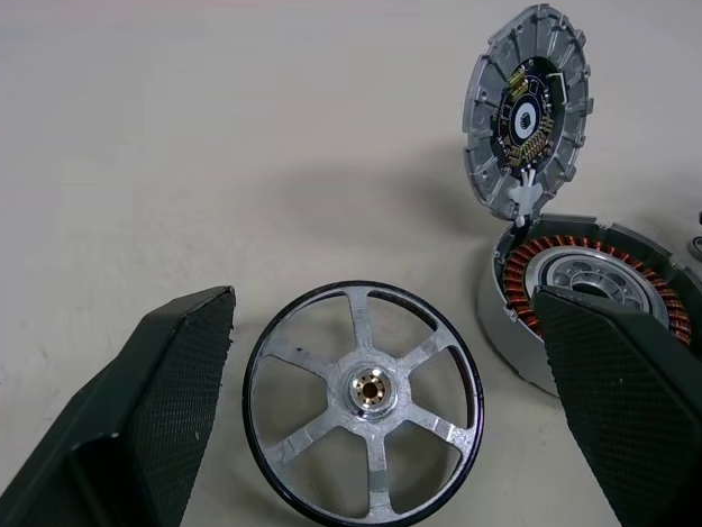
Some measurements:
From the viewpoint of this photo, point x=510, y=121 is 19.3 cm away.
Between point x=657, y=333 and point x=260, y=446, the one lying at greater depth is point x=260, y=446.
The vector from point x=260, y=446 to point x=639, y=338 has a length of 10.5 cm.
In camera coordinates, point x=639, y=338 has a depth of 7.1 cm.
Point x=463, y=470 has a depth from the camera of 13.2 cm.
